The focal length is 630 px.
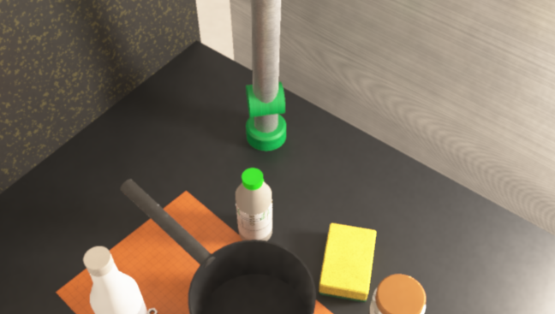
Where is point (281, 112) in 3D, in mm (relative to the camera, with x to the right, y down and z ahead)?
(6, -74, 1048)

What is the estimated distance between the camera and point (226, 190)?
3.463 ft

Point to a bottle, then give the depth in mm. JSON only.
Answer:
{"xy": [253, 207], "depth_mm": 908}

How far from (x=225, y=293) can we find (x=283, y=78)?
618 millimetres

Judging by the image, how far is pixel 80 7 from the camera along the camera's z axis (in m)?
0.998

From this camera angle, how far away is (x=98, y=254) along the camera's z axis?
71.3 cm

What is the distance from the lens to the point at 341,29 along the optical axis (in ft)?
3.927

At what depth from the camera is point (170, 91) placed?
3.938 feet

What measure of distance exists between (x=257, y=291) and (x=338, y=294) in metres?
0.121

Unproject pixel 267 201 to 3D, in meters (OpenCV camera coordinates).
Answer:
(-0.014, 0.065, 0.915)

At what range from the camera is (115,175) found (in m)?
1.075

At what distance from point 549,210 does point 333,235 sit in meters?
0.458

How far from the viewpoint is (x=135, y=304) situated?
0.778 metres

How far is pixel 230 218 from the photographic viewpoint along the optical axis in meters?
1.020

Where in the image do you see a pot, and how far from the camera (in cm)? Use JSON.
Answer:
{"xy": [243, 299], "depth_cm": 92.4}

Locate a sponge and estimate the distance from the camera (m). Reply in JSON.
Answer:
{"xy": [347, 263], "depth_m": 0.933}
